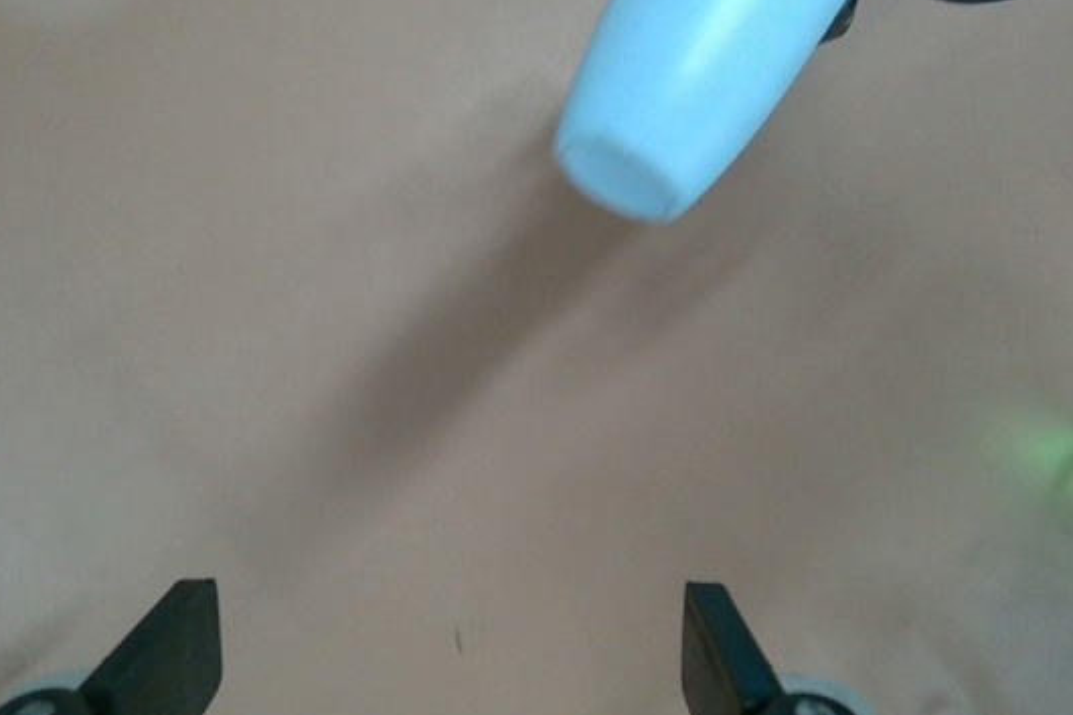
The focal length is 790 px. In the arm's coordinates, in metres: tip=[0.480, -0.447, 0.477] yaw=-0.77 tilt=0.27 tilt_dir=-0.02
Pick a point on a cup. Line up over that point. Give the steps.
Cup: at (709, 39)
Going straight down, the gripper lands at: (370, 469)
Gap right in the image ≈ 0.131 m
Gap up in the image ≈ 0.204 m
Image right, in the arm's axes = (cos(yaw), sin(yaw)) = (cos(-0.77), sin(-0.77)) = (0.718, -0.696)
Image up, in the arm's axes = (-sin(yaw), cos(yaw)) = (0.696, 0.718)
Move = gap right * image right + gap up * image up = 0.131 * (0.718, -0.696) + 0.204 * (0.696, 0.718) = (0.236, 0.055) m
New position = tip + move = (0.480, -0.447) + (0.236, 0.055) = (0.716, -0.392) m
Distance to move = sqrt(0.236^2 + 0.055^2) = 0.242 m
Lined up before the move (within 0.02 m)? 0.242 >= 0.02, so no
